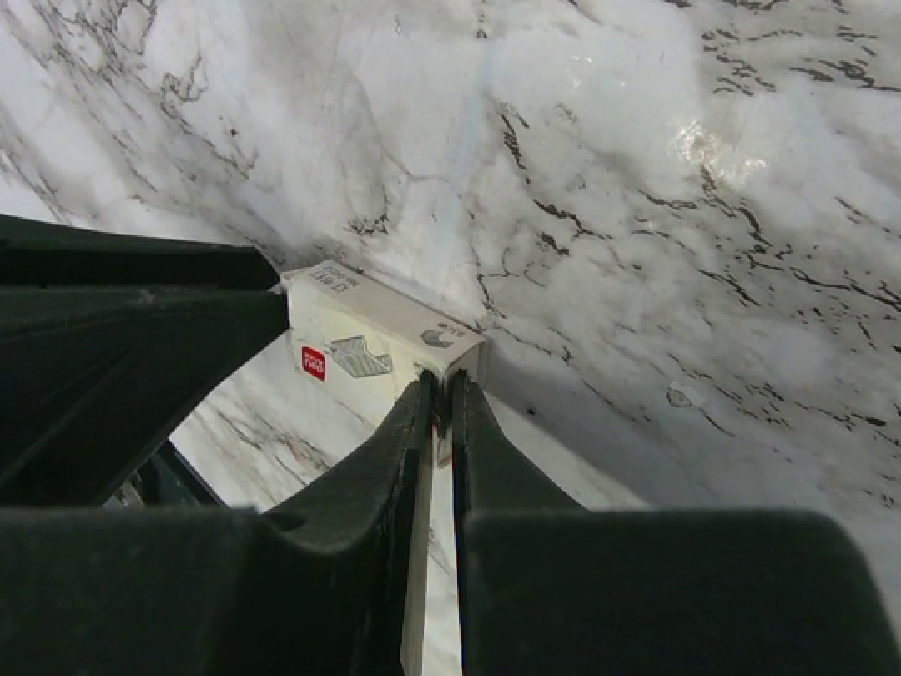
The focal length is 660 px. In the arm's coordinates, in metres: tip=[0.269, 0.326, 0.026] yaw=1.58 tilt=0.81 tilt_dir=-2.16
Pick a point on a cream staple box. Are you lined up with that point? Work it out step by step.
Cream staple box: pixel (362, 338)
Spot straight below the gripper: (479, 375)
Offset right in the picture ≈ -0.023 m
Offset up in the picture ≈ 0.008 m
Picture right, in the arm's axes = (cos(yaw), sin(yaw)) = (cos(1.58), sin(1.58)) = (-0.009, 1.000)
Picture up, in the arm's axes = (-sin(yaw), cos(yaw)) = (-1.000, -0.009)
Move = offset right × picture right + offset up × picture up = -0.023 × (-0.009, 1.000) + 0.008 × (-1.000, -0.009) = (-0.008, -0.023) m
New position = tip + move = (0.269, 0.326) + (-0.008, -0.023) = (0.261, 0.303) m
Length of the move = √((-0.008)² + (-0.023)²) = 0.024 m
Lined up (within 0.02 m)? 0.024 ≥ 0.02, so no
